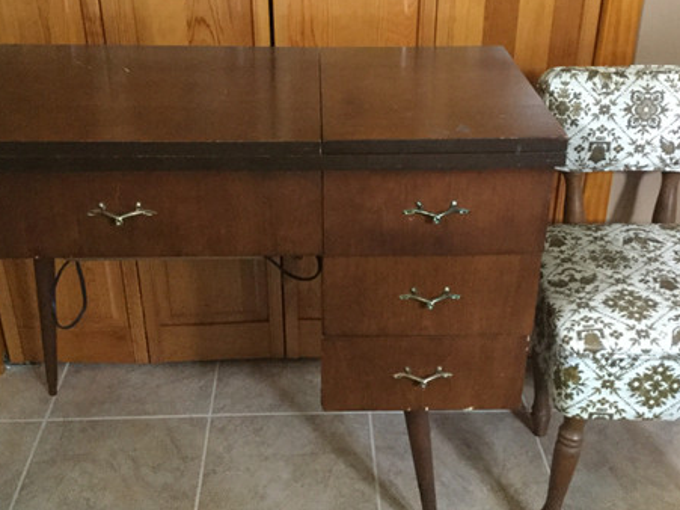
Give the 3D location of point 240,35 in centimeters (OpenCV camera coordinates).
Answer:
(-19, -42, 161)

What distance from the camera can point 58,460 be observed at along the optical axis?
170 centimetres

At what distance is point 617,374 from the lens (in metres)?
1.33

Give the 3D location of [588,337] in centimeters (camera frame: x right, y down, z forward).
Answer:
(39, 13, 132)

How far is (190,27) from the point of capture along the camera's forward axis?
1600 mm

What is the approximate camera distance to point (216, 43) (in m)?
1.62

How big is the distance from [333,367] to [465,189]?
1.16 feet

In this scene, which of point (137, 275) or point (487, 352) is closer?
point (487, 352)

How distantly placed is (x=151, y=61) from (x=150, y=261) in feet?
1.68

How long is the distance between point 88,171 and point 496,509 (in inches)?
38.2

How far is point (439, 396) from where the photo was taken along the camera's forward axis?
4.41 ft

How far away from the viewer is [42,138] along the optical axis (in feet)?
3.74

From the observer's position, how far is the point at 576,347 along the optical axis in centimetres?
132

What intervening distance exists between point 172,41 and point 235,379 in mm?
766

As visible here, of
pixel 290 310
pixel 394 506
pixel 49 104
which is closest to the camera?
pixel 49 104

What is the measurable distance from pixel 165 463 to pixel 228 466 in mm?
127

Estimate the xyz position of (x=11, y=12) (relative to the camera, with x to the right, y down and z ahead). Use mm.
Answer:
(-611, -450, 1570)

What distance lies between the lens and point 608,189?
178cm

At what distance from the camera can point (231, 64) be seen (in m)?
1.44

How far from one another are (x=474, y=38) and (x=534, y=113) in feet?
1.53

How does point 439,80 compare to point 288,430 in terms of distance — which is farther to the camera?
point 288,430

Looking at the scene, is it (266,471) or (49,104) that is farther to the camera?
(266,471)

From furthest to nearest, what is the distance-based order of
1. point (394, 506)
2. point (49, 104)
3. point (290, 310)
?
point (290, 310)
point (394, 506)
point (49, 104)
